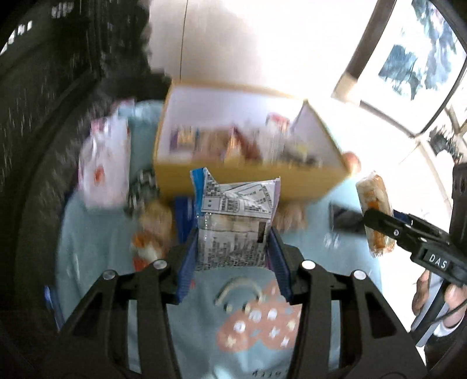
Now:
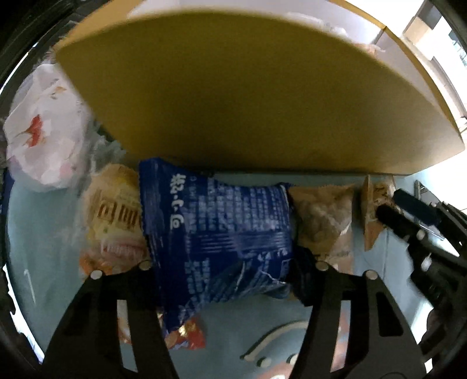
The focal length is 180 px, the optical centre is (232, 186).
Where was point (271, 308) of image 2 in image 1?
[227, 270]
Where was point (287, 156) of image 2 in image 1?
hidden
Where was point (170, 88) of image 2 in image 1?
[186, 177]
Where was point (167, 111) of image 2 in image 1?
[183, 182]
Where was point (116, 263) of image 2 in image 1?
[155, 241]
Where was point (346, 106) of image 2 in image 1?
[239, 178]
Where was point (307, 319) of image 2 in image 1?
[250, 280]
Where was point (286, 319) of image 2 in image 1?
[236, 278]
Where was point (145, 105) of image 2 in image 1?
[176, 180]
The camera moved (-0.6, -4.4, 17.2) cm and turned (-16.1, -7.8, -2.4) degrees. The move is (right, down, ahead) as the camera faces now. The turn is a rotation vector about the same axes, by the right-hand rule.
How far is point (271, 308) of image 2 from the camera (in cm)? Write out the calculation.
Match in image 1: (227, 270)
Lens distortion: too large to triangulate
Estimated depth ≈ 12.0 cm
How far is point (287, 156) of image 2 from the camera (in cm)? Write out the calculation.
Match in image 1: hidden, so can't triangulate
Estimated depth ≈ 11.8 cm
